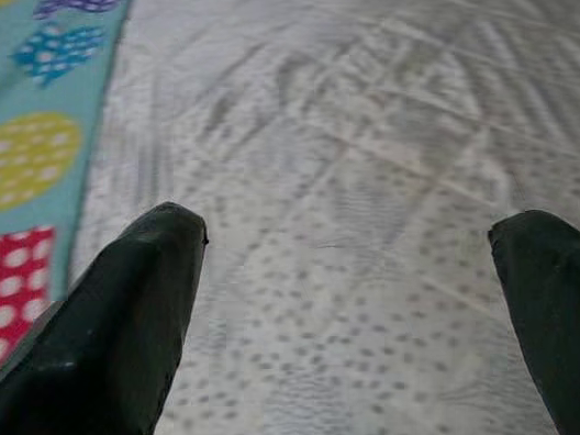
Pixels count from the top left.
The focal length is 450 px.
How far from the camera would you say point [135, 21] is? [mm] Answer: 661 millimetres
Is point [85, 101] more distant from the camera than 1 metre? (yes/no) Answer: no
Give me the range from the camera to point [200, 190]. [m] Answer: 0.469 metres
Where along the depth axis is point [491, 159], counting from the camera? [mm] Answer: 442 millimetres
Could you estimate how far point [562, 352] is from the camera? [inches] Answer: 2.9 inches
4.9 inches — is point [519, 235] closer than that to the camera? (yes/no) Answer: yes
